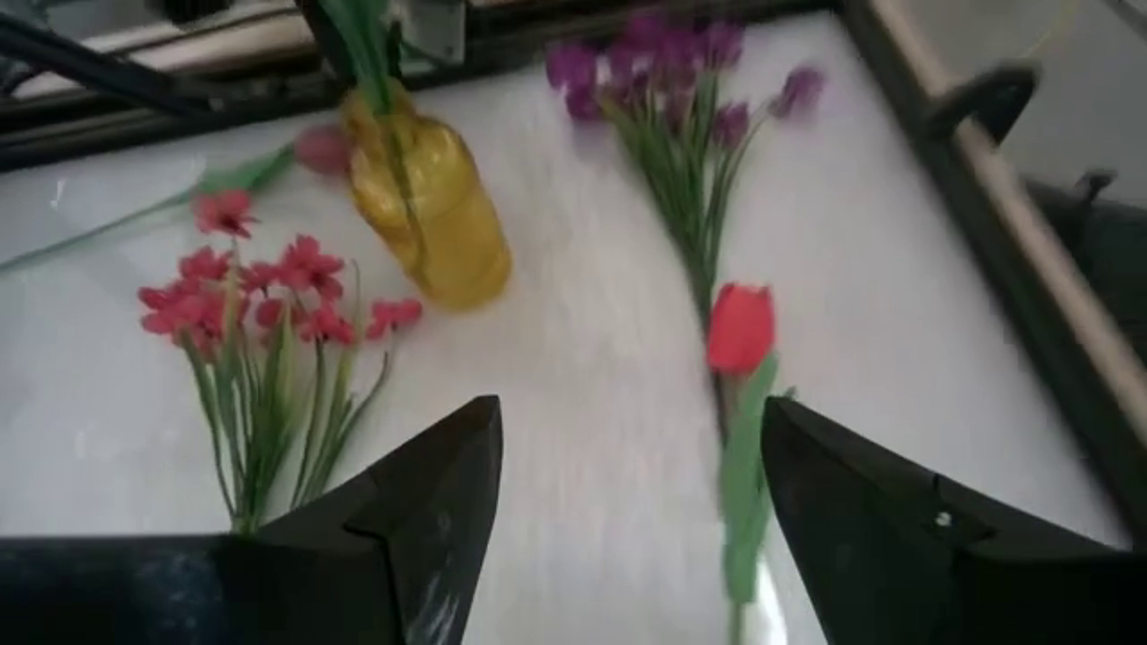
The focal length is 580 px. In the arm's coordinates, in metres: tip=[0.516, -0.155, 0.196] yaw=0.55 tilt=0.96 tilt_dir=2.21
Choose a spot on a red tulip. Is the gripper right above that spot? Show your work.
Red tulip: at (739, 326)
Where the gripper would land: (652, 591)
Error right in the picture ≈ 0.052 m
Error up in the picture ≈ 0.116 m
Picture right, in the arm's axes = (cos(yaw), sin(yaw)) = (cos(0.55), sin(0.55)) = (0.853, 0.523)
Picture up, in the arm's axes = (-sin(yaw), cos(yaw)) = (-0.523, 0.853)
Move = error right * picture right + error up * picture up = 0.052 * (0.853, 0.523) + 0.116 * (-0.523, 0.853) = (-0.016, 0.126) m
Target = tip + move = (0.516, -0.155) + (-0.016, 0.126) = (0.500, -0.029) m
Length of the move = sqrt((-0.016)^2 + 0.126^2) = 0.127 m
Lined up (within 0.02 m)? 0.127 >= 0.02, so no
